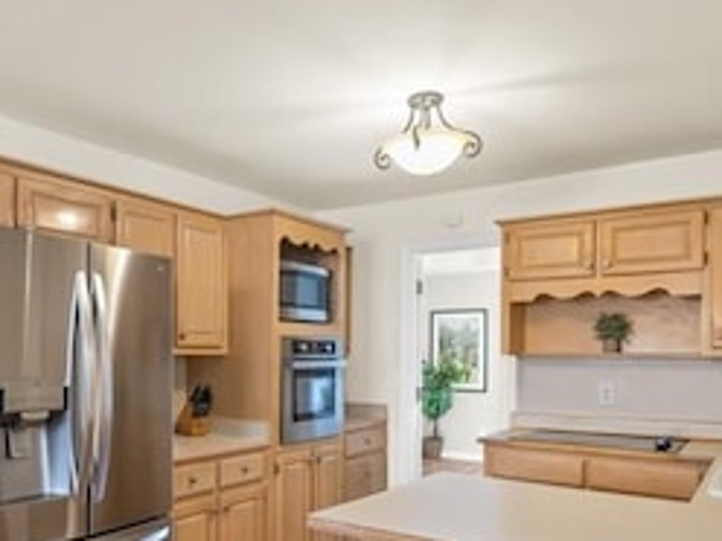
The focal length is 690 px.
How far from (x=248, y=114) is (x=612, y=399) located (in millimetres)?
2621

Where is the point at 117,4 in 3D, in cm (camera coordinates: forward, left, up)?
(215, 77, 81)

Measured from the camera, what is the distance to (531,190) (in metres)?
4.45

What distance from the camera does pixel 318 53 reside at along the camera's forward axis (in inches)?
101

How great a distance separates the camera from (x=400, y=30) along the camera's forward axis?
2.42m

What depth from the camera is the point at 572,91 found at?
3058 mm

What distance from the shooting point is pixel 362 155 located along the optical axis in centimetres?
389

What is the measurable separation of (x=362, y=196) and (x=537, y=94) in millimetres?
1904

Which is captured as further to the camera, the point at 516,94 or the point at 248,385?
the point at 248,385

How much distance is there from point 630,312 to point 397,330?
1436 mm

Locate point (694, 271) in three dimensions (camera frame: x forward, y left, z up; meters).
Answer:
(3.72, -1.62, -0.05)

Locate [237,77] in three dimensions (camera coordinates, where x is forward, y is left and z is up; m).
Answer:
(2.75, 0.51, 0.73)

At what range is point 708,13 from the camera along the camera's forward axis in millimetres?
2459

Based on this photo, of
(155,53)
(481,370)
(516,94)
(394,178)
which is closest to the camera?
(155,53)

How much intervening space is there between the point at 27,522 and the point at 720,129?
351cm

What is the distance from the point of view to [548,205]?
4.38m

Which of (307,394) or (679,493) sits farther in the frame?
(307,394)

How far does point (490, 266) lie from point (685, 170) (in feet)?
13.5

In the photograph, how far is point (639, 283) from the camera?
3.83 metres

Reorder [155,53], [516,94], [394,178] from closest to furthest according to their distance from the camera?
[155,53] < [516,94] < [394,178]

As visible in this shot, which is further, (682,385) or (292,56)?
(682,385)

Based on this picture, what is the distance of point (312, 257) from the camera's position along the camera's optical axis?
435cm

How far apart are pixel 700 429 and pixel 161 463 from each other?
9.44ft
